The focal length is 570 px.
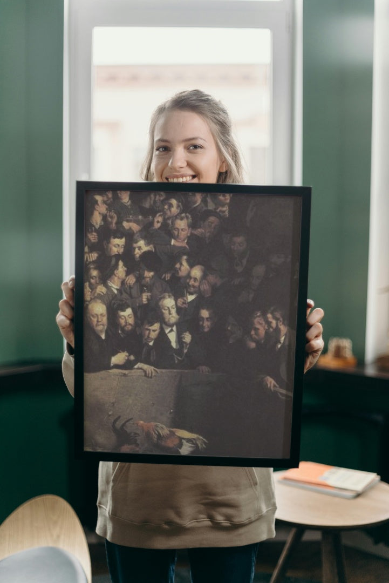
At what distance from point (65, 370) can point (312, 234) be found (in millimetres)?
1757

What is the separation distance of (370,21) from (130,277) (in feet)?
6.86

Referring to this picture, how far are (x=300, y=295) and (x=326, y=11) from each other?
206 cm

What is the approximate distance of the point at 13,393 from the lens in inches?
94.7

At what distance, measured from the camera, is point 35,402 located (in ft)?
8.16

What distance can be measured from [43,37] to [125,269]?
1.95 meters

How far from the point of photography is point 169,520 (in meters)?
1.03

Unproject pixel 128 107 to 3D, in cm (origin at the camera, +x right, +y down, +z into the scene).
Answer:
(-30, -84, 261)

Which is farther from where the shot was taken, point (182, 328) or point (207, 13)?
point (207, 13)

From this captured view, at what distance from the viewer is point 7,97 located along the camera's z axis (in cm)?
242

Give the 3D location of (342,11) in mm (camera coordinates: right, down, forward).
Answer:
(654, -1235, 2516)

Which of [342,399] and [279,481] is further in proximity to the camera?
[342,399]

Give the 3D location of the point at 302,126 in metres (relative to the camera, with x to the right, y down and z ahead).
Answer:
(0.48, -0.73, 2.54)

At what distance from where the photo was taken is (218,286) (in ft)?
3.03

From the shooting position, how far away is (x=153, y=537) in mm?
1033

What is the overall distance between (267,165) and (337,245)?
49cm

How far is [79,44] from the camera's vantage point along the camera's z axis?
253 cm

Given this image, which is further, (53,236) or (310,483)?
(53,236)

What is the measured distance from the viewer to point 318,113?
254 centimetres

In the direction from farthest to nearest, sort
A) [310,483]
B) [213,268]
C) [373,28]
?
[373,28], [310,483], [213,268]

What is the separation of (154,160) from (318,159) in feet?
5.22

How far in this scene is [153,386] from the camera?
931 millimetres

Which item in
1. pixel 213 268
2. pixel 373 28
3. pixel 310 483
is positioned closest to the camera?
pixel 213 268
